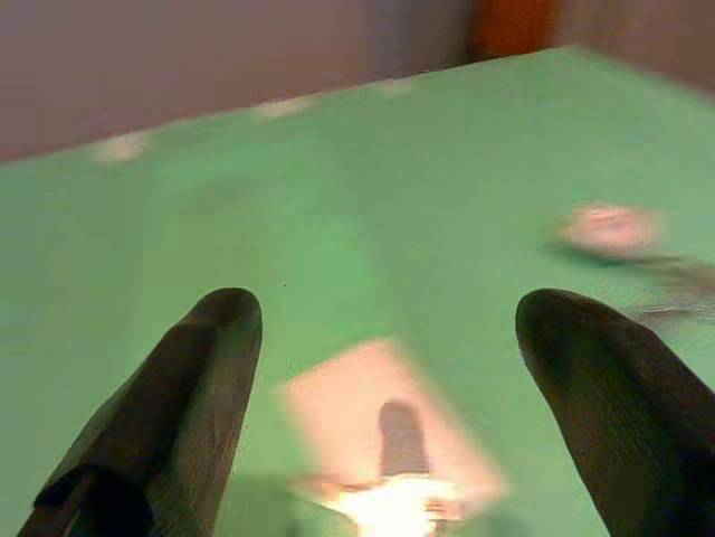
400 millimetres: is the spot at column 657, row 233 farther than that from the camera? Return a boolean.
False
480 millimetres: is the spot at column 415, row 344 farther than that from the camera? Return a boolean.
False
100 millimetres: is the pale card at column 385, row 431 farther than that from the camera? Return a boolean.
True
500 millimetres: is the spot at column 179, row 206 farther than that from the camera? Return a boolean.
False
200 millimetres: is the spot at column 278, row 140 farther than that from the camera? Return a boolean.
True
500 millimetres: is the spot at column 545, row 256 farther than that from the camera? Return a boolean.
False
Which is closer: the spot at column 696, row 403, the spot at column 423, row 484?
The spot at column 696, row 403.
